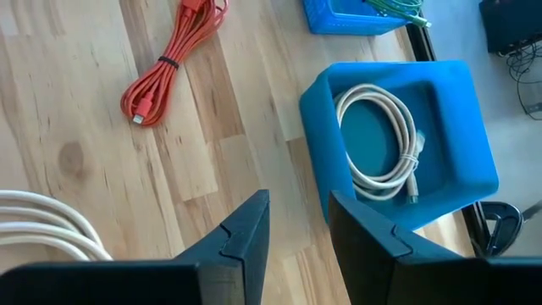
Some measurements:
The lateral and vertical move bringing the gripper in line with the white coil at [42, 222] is 185 mm to the left and 64 mm down.
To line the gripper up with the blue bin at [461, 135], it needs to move 254 mm to the right.
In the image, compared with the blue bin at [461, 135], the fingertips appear lower.
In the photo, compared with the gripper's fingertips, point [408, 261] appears lower.
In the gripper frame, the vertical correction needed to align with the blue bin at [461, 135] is 60 mm down.
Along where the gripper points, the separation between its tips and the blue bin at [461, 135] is 280 mm.
